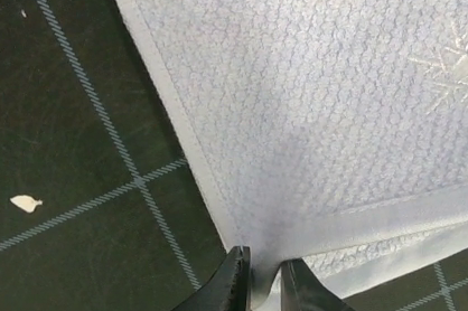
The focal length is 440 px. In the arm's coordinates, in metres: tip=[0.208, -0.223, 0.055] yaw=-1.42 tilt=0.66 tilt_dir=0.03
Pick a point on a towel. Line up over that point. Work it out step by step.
Towel: at (385, 82)
Where the gripper would land: (261, 248)
Gap right in the picture ≈ 0.047 m
Gap up in the picture ≈ 0.061 m
Picture right, in the arm's axes = (cos(yaw), sin(yaw)) = (cos(-1.42), sin(-1.42)) = (0.150, -0.989)
Picture up, in the arm's axes = (-sin(yaw), cos(yaw)) = (0.989, 0.150)
Move = gap right · picture right + gap up · picture up = 0.047 · (0.150, -0.989) + 0.061 · (0.989, 0.150) = (0.067, -0.037) m
New position = tip + move = (0.208, -0.223) + (0.067, -0.037) = (0.275, -0.260) m
Length of the move = √(0.067² + (-0.037)²) = 0.077 m
Lined up already (within 0.02 m)? 0.077 ≥ 0.02, so no
